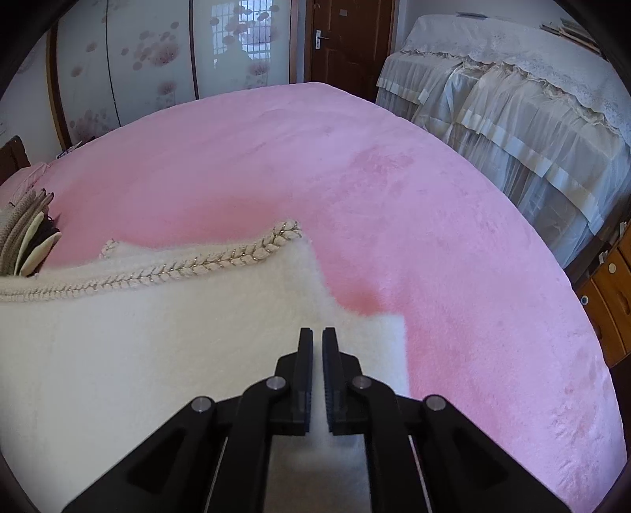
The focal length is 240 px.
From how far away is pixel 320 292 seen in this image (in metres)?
0.138

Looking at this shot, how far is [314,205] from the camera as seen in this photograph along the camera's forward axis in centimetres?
23.2

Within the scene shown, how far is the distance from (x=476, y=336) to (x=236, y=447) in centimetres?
16.7

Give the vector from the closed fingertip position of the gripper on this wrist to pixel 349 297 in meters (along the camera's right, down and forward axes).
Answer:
(0.022, -0.019, 0.035)

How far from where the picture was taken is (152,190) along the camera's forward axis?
27.1 centimetres

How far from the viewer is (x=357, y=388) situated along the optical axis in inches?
2.92

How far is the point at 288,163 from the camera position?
29.1 centimetres

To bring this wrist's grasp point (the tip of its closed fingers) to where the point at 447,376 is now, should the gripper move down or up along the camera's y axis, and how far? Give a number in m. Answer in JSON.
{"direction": "down", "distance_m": 0.030}

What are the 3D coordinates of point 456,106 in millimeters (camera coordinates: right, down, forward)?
(587, -690, 708)

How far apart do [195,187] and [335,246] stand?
7.88 inches

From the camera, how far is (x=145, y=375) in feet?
0.345

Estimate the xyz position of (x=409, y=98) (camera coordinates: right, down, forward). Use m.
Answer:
(0.499, -0.925, 0.972)

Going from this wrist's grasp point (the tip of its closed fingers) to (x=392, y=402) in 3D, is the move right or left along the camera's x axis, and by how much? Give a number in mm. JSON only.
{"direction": "right", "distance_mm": 23}

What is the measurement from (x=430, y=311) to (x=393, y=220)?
99mm

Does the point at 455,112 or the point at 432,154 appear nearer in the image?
the point at 432,154

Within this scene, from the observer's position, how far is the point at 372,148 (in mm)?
331

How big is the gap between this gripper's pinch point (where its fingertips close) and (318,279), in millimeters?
34

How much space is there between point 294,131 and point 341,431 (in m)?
0.441

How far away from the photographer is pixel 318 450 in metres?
0.084

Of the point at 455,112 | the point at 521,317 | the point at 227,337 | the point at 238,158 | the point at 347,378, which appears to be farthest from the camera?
the point at 455,112

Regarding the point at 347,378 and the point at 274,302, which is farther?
the point at 274,302

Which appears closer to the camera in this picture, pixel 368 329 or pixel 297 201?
pixel 368 329

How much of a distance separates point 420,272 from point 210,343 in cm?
15.8

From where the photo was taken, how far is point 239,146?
1.123ft

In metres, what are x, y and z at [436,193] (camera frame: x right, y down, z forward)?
(0.145, -0.094, 0.254)

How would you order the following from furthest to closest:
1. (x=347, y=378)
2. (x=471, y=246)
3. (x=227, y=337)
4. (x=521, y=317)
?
(x=471, y=246)
(x=521, y=317)
(x=227, y=337)
(x=347, y=378)

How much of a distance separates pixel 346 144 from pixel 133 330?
0.362 m
